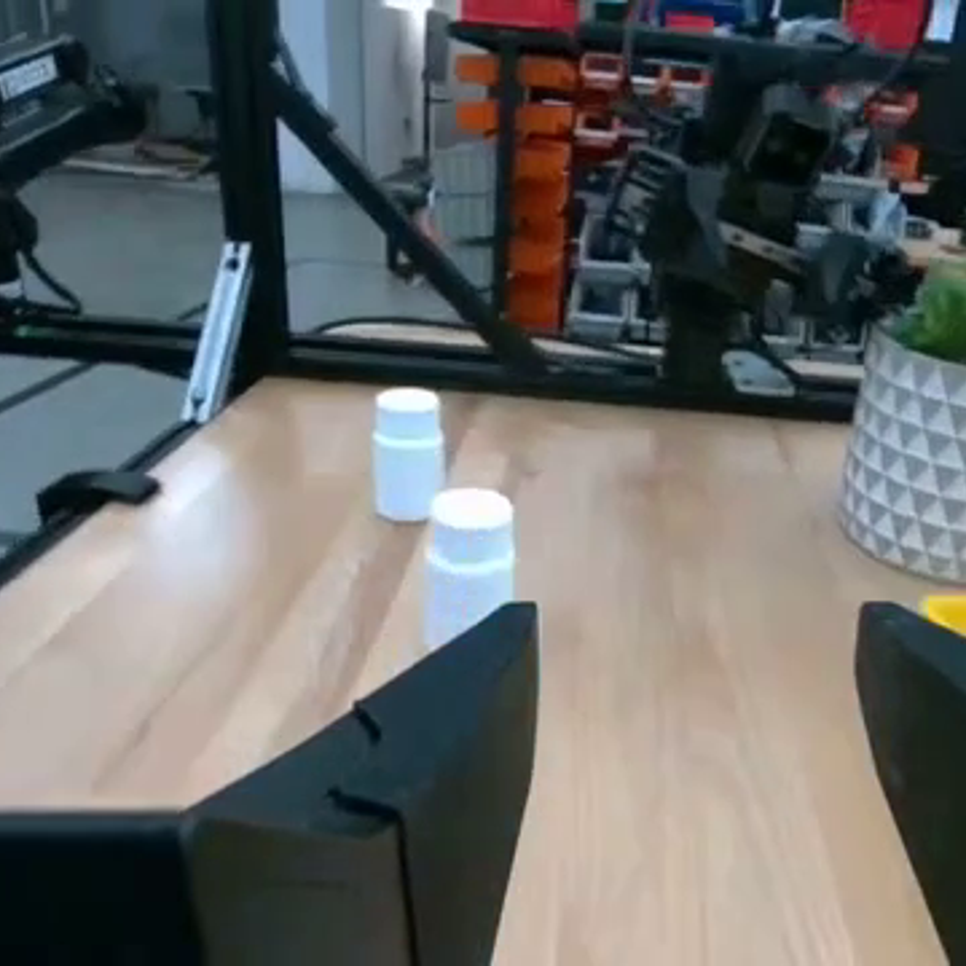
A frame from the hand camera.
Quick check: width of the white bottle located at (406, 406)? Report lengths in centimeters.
3.9
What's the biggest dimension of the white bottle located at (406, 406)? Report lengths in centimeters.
7.7
